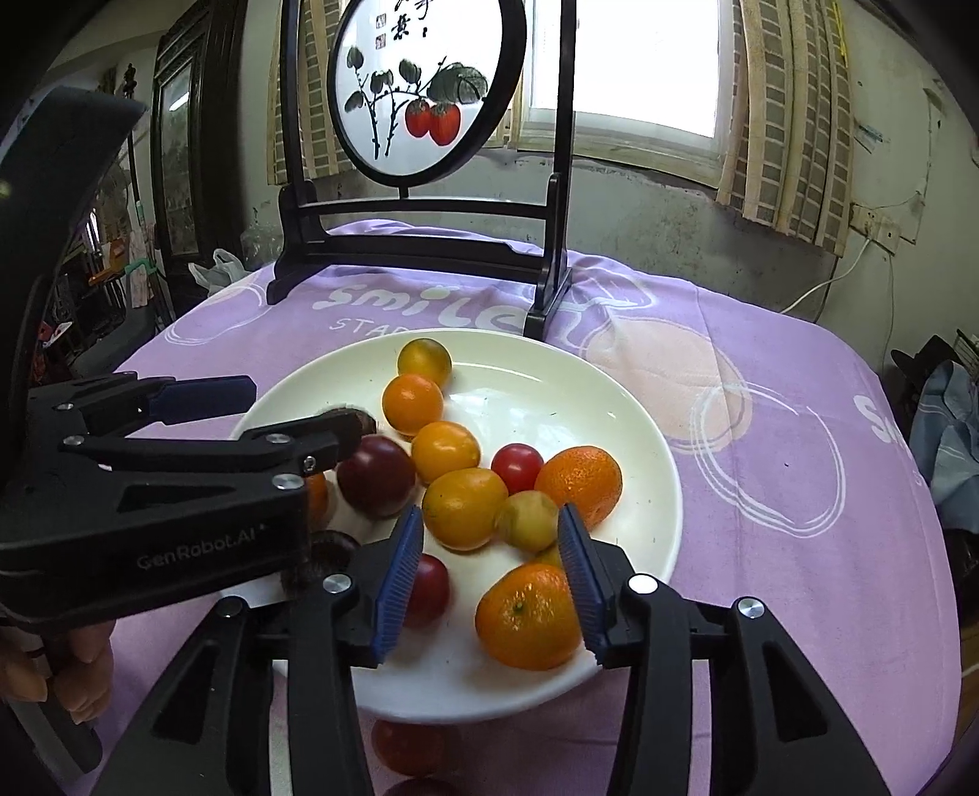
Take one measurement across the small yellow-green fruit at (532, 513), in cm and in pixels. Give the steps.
True size ≈ 2.5 cm
Endpoints: (516, 548), (543, 493)
Size in pixels = sqrt((543 - 516)^2 + (548 - 493)^2) = 61 px
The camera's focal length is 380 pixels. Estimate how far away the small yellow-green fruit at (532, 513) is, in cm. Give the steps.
Distance = focal length * true size / size in pixels = 380 * 2.5 / 61 = 15.6 cm
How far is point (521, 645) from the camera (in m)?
0.117
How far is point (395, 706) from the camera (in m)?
0.097
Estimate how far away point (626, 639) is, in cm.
6.1
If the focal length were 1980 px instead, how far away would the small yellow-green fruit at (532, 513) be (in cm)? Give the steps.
Distance = focal length * true size / size in pixels = 1980 * 2.5 / 61 = 81.1 cm
